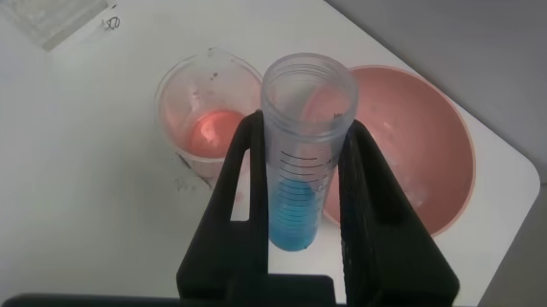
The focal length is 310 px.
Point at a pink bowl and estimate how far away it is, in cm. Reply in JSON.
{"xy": [409, 117], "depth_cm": 29.9}
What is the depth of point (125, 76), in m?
0.321
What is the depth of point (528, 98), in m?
0.294
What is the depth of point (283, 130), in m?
0.106
